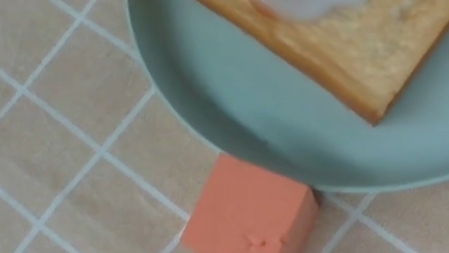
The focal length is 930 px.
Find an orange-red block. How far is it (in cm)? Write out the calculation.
Pixel: (255, 211)
Edge pixels: (201, 197), (303, 243)
Apparent size = √((303 - 201)² + (243 - 197)²) = 112 px
True size ≈ 4.0 cm
Depth = focal length · true size / apparent size = 930 · 4.0 / 112 = 33.2 cm
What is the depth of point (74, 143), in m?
0.38
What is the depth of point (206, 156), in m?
0.36
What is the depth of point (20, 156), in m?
0.39
